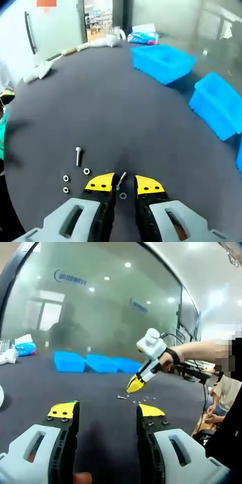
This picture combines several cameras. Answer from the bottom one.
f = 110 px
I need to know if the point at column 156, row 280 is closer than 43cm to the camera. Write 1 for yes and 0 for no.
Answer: 0
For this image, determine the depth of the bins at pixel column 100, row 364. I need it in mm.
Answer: roughly 473mm
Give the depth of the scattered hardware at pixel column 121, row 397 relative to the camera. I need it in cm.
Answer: roughly 32.7cm
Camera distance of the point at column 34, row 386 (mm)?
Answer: roughly 237mm
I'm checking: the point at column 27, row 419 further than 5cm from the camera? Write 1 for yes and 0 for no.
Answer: 1
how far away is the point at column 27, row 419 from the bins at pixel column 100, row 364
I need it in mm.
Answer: roughly 376mm
